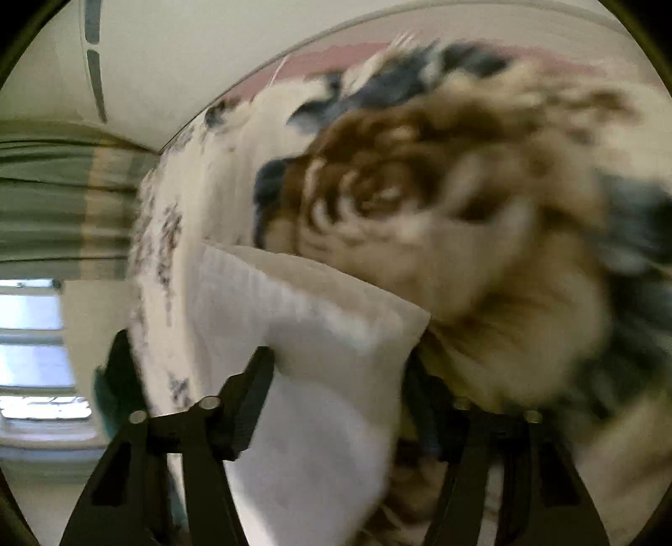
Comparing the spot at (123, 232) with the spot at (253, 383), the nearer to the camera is the spot at (253, 383).
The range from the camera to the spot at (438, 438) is 5.7 centimeters.
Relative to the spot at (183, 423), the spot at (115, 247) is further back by 93.9 centimeters.
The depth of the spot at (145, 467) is 4.0 centimeters.
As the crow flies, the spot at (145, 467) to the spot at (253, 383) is 5.3 centimeters.
